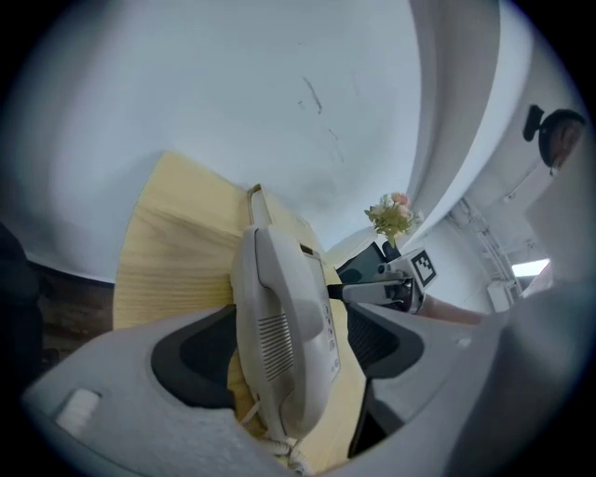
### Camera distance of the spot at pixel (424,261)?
197 millimeters

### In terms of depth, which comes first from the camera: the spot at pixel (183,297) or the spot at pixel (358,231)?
The spot at pixel (183,297)

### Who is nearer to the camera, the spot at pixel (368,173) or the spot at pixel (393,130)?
The spot at pixel (393,130)

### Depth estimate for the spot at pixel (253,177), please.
314 millimeters

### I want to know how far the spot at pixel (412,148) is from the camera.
425 millimeters

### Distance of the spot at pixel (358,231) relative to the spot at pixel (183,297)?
500 millimeters

